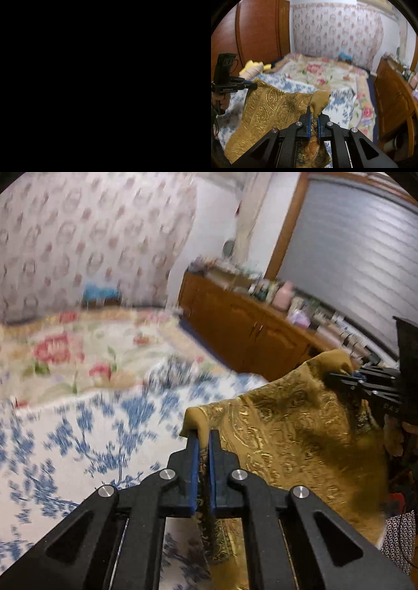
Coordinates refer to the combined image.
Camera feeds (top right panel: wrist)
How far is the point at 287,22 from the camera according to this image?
140.9cm

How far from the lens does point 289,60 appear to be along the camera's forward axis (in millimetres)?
1229

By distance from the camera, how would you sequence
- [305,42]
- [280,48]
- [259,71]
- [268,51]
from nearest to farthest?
[259,71]
[268,51]
[280,48]
[305,42]

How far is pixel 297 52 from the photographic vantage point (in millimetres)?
2110

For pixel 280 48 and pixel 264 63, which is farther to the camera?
pixel 280 48

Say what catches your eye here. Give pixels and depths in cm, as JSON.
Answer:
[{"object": "bed", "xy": [327, 72], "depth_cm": 102.5}]

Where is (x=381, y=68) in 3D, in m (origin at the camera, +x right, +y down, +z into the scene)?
(1.429, -0.430, 1.243)

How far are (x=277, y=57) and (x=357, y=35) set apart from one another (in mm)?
1646

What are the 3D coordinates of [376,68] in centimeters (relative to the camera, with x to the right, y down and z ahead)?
(148.3, -46.5, 148.3)

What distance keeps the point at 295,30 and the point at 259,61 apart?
141.1 cm

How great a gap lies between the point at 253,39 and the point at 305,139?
118.2 cm

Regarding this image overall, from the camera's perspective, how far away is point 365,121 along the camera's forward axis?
1.656 ft

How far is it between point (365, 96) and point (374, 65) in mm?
1305

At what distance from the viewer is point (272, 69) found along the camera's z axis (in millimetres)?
934

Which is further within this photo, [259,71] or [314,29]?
[314,29]

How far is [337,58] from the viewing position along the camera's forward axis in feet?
5.489

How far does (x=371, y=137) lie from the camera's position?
0.394 meters

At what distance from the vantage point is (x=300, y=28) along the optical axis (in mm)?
1618
